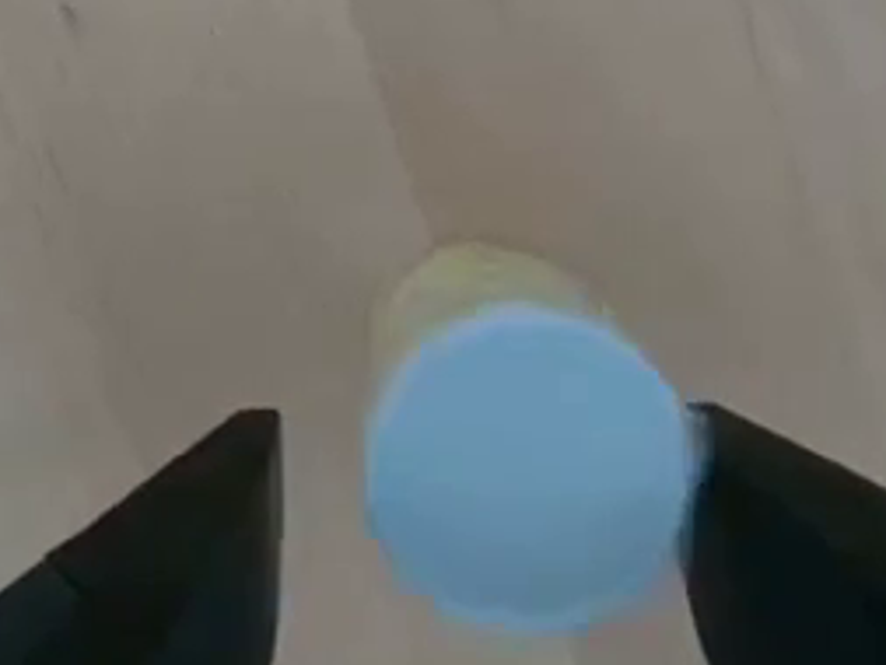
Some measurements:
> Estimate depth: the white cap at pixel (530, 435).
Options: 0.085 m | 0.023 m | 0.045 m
0.085 m
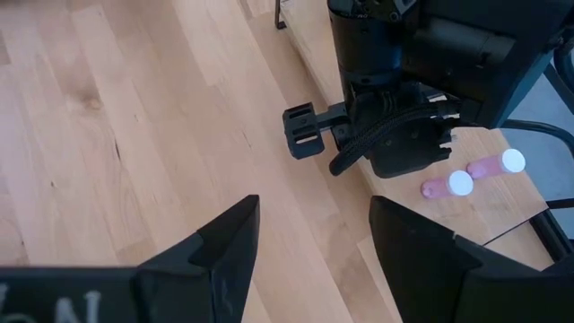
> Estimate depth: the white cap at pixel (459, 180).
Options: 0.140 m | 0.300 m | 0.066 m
0.300 m
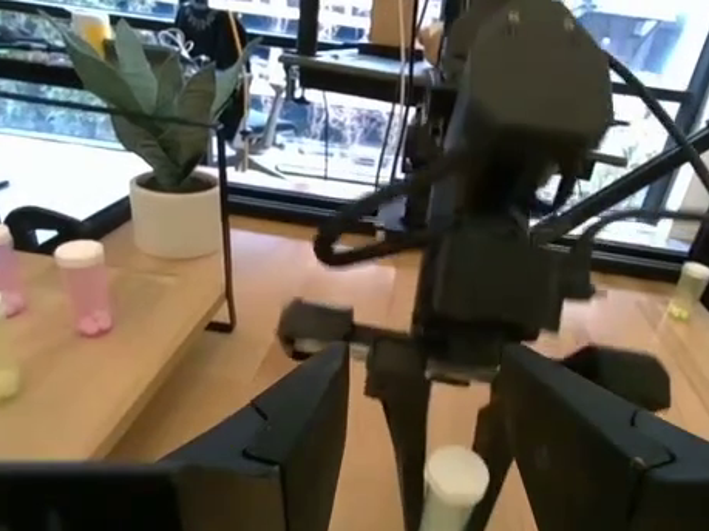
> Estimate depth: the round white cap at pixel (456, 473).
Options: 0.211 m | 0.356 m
0.211 m
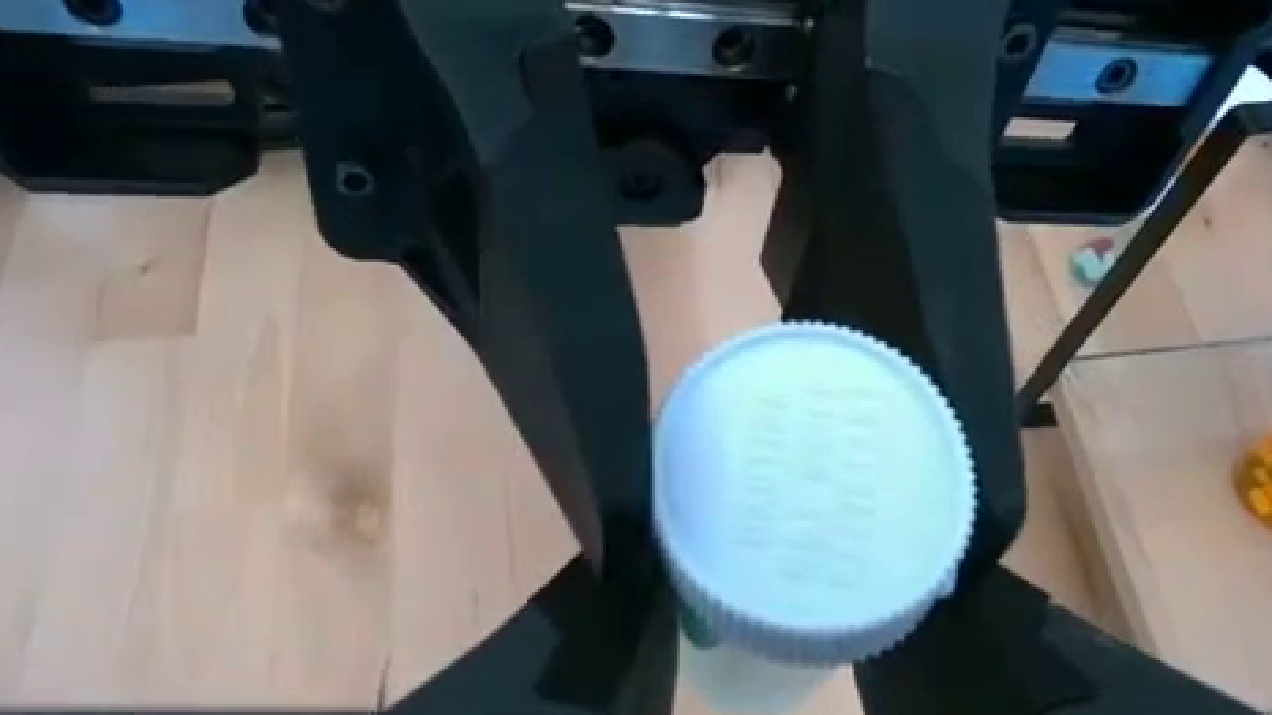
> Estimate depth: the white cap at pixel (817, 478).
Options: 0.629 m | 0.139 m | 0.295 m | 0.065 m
0.065 m
